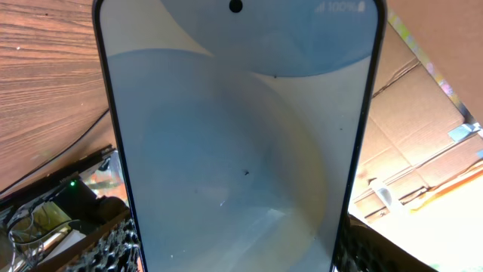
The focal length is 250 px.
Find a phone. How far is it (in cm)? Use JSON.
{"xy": [238, 75], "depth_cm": 7.0}
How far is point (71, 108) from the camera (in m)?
0.338
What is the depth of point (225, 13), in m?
0.063
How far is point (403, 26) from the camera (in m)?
0.718
